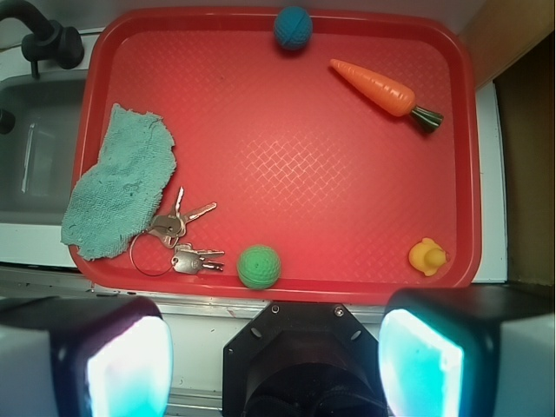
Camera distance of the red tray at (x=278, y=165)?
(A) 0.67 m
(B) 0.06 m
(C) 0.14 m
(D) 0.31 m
(D) 0.31 m
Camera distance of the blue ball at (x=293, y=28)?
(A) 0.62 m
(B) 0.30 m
(B) 0.30 m
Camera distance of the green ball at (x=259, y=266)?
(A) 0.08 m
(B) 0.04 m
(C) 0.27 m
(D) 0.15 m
(C) 0.27 m
